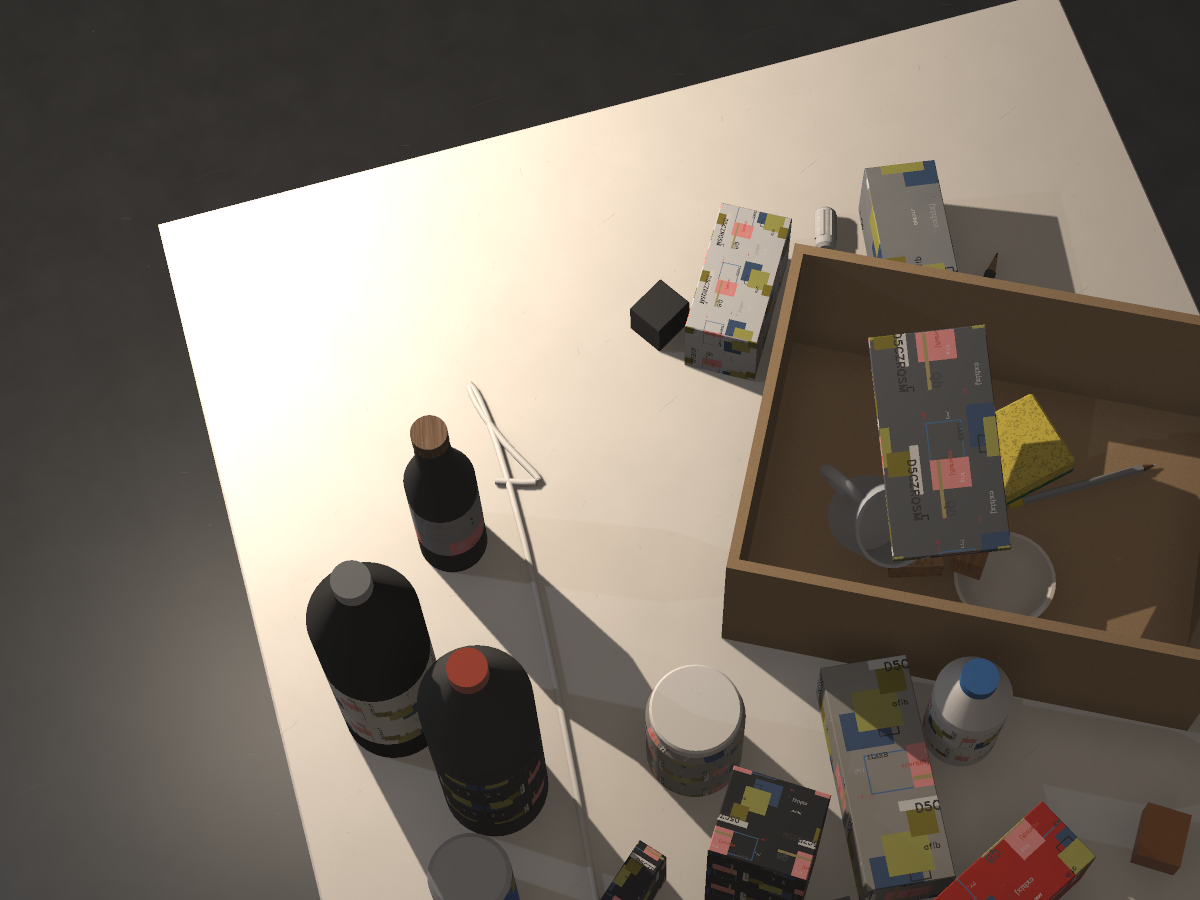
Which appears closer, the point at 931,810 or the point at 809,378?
the point at 931,810

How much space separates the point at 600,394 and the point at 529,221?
19.2cm

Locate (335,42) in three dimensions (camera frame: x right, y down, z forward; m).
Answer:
(-0.354, -0.545, 3.071)

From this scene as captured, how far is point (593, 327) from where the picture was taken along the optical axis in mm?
2104

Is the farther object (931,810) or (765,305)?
(765,305)

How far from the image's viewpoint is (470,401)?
6.814ft

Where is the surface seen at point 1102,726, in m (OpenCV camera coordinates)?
(0.424, 0.234, 1.938)

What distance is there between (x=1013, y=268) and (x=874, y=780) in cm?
53.1

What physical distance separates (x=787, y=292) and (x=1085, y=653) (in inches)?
15.16

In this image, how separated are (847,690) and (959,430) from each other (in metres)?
0.233

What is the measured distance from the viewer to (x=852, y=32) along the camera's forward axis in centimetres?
305.6

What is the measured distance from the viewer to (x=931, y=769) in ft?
6.105

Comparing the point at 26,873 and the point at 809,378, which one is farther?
the point at 26,873

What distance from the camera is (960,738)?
6.097 ft

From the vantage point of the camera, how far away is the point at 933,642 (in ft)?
6.152

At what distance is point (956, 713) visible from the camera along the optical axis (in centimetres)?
183.2

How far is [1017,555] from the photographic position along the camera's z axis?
6.521ft
